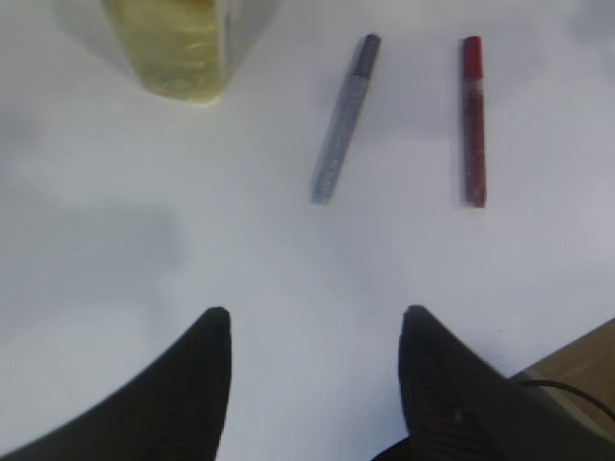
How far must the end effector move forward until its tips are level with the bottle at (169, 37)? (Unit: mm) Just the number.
165

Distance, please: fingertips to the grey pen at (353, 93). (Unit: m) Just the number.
0.260

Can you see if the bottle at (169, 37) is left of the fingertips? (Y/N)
Y

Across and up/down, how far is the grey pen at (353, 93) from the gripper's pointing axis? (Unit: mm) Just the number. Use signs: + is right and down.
[30, -31]

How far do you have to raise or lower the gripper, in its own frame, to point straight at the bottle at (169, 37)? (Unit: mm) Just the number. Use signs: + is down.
-70

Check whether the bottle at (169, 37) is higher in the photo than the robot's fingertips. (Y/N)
Y

